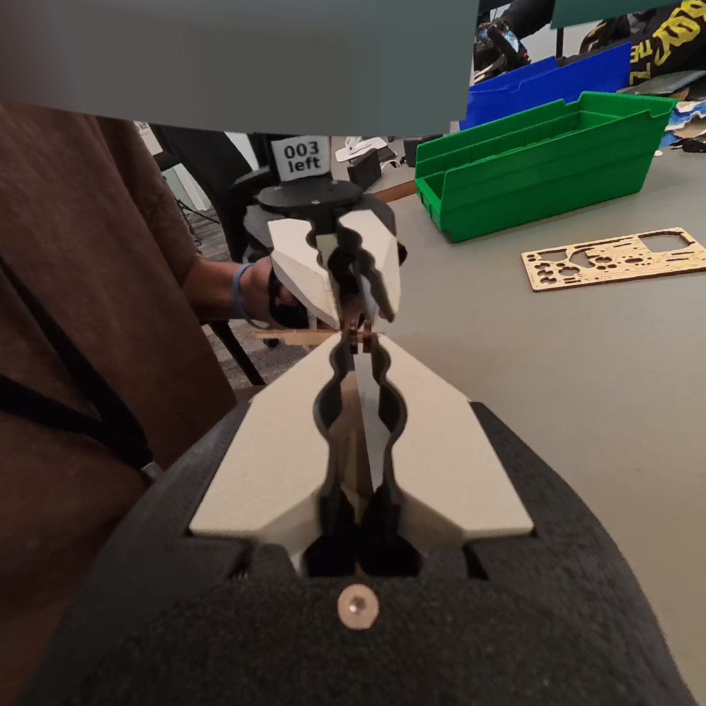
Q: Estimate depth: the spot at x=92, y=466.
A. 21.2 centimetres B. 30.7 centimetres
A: A
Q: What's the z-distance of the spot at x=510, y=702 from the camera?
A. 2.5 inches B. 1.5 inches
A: B
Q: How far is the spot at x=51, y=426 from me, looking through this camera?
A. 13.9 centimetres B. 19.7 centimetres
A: B
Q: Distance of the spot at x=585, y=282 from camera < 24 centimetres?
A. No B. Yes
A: A
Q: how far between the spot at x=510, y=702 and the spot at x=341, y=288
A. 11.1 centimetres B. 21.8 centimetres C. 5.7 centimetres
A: B
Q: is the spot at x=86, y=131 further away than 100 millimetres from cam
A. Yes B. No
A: A
